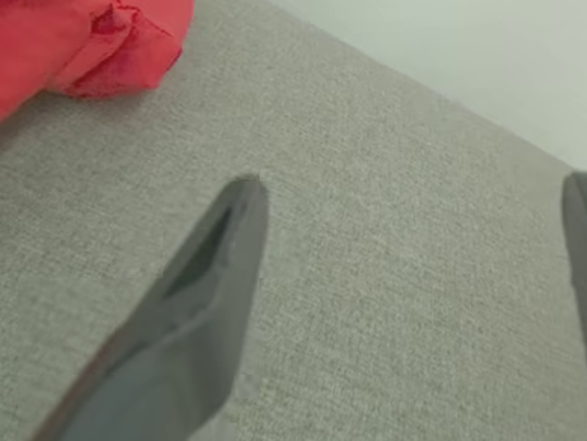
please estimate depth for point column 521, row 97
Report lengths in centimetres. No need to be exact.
63
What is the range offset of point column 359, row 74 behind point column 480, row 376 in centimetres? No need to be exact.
16
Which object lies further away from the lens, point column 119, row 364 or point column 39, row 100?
point column 39, row 100
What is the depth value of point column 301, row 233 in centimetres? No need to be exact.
29
